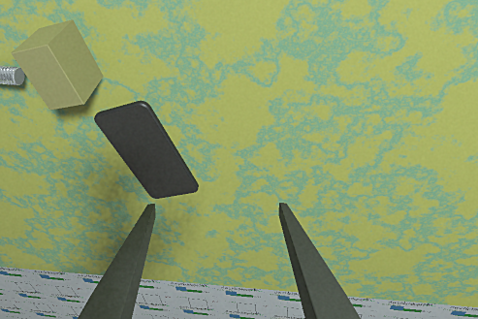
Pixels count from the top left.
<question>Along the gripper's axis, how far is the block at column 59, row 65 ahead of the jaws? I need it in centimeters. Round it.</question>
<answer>18 centimeters from the fingertips.</answer>
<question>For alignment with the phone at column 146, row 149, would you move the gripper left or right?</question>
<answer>Easy: left.</answer>
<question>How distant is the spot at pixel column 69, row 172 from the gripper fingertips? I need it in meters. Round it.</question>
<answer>About 0.39 meters straight-line.</answer>
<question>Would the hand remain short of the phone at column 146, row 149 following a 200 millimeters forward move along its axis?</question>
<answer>Yes.</answer>
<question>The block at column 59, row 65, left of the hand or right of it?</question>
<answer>That's left.</answer>
